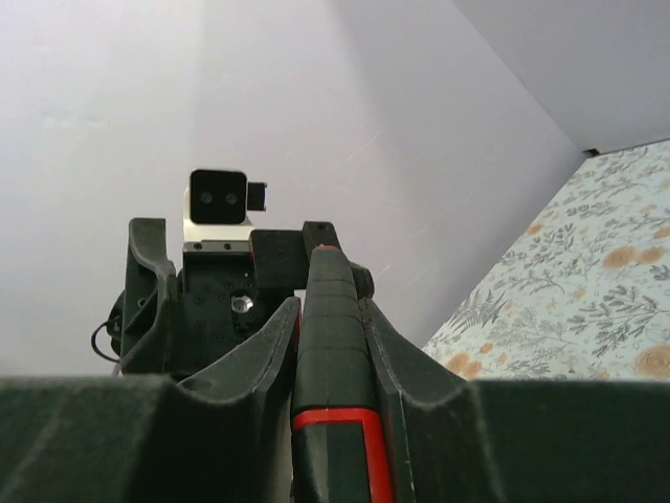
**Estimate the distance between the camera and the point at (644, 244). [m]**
0.508 metres

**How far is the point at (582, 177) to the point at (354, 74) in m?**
0.456 metres

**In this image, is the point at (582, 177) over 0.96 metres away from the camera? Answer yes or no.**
no

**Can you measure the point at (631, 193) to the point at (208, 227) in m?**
0.615 metres

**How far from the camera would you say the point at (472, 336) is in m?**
0.650 metres

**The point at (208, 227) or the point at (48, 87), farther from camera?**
the point at (48, 87)

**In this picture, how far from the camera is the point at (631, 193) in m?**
0.603 metres

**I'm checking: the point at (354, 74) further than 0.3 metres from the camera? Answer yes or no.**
yes

